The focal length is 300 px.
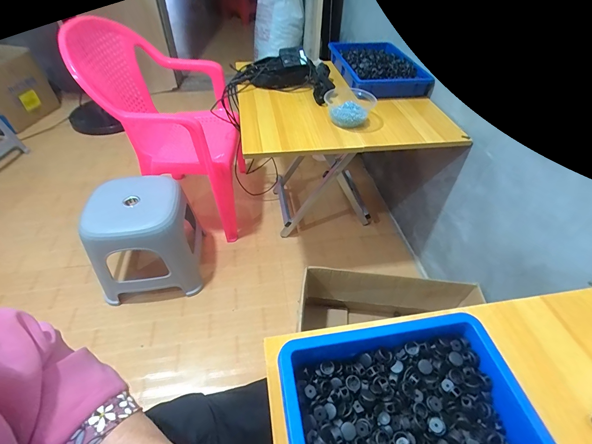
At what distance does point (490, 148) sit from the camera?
0.757 metres

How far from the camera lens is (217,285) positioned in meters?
1.042

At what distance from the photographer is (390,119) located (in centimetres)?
87.0

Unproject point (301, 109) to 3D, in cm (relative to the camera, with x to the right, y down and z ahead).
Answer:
(1.6, -32.5, 88.2)

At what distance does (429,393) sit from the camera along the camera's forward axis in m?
0.348

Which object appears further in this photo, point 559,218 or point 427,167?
point 427,167

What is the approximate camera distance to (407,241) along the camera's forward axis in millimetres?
1220

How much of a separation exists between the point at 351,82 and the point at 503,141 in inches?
18.42

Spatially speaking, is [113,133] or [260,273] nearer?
[260,273]

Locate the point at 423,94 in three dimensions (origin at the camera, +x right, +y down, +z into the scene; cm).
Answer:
(40.8, -40.8, 97.5)

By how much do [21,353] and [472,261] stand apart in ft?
3.109

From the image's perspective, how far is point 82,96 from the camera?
5.525ft

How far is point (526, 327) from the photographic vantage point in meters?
0.438

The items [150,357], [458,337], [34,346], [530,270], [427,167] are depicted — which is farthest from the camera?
[427,167]

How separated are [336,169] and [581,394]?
0.767 meters

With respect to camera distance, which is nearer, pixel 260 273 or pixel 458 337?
pixel 458 337

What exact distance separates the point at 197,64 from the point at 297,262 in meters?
0.813

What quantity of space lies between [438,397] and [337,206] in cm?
104.4

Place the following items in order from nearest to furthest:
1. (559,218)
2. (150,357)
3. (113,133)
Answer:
(559,218)
(150,357)
(113,133)

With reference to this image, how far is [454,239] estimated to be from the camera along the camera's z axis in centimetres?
93.2

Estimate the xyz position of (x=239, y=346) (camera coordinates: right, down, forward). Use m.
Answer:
(-0.167, 0.369, 0.902)

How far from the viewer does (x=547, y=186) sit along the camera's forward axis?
2.034 feet

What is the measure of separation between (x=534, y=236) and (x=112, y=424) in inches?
31.00
